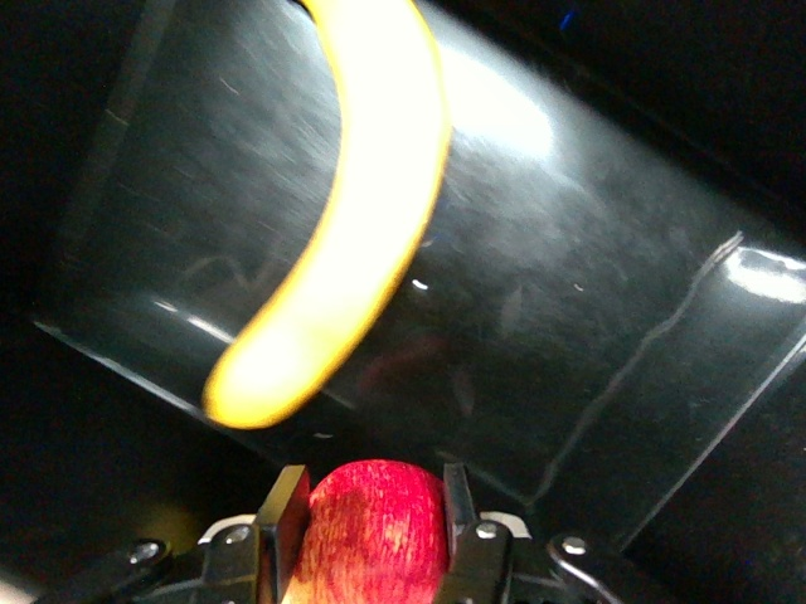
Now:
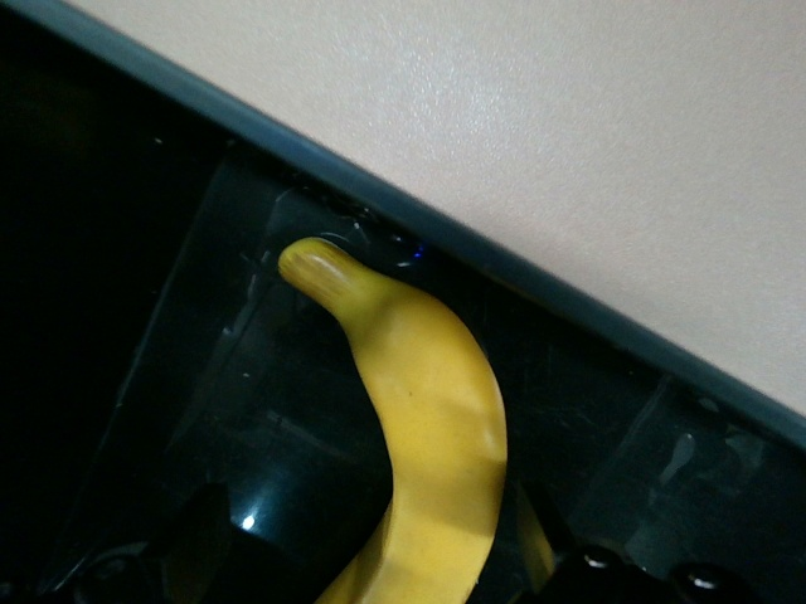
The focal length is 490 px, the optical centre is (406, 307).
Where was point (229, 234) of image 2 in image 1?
out of view
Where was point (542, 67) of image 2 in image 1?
out of view
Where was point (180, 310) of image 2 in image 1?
[182, 26]
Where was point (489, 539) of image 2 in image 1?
[433, 191]
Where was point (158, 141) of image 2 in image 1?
out of view
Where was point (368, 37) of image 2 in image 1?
out of view
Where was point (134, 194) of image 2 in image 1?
out of view
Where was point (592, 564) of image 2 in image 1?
on the gripper
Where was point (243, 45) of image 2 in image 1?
out of view
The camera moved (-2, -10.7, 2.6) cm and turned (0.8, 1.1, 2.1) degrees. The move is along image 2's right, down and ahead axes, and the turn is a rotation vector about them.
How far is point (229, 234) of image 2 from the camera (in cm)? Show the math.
Same point in image 1: out of view, so can't triangulate
Depth ≈ 16.0 cm
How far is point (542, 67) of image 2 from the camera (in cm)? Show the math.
Same point in image 1: out of view, so can't triangulate
Depth ≈ 14.4 cm
